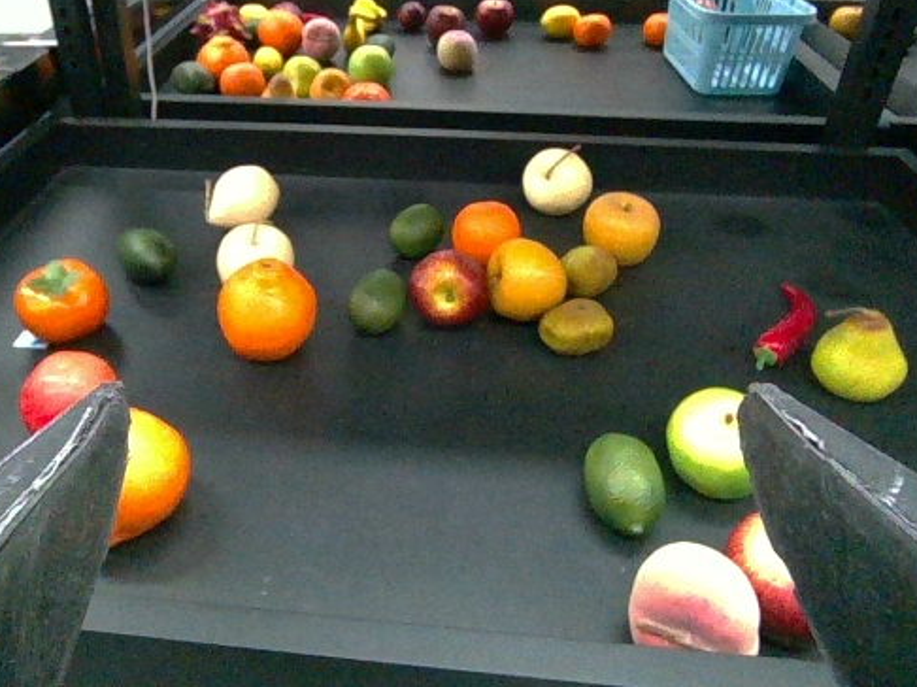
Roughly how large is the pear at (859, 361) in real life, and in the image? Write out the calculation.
Real size: about 8.5 cm
Opposite edges: (847, 400), (877, 309)
Size in the image = sqrt((877 - 847)^2 + (400 - 309)^2) = 96 px
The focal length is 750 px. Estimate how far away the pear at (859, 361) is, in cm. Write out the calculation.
Depth = focal length * real size / size in the image = 750 * 8.5 / 96 = 66.4 cm
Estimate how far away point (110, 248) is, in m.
0.917
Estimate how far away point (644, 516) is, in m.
0.539
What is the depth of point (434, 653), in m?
0.430
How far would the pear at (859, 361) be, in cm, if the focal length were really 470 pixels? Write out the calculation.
Depth = focal length * real size / size in the image = 470 * 8.5 / 96 = 41.6 cm
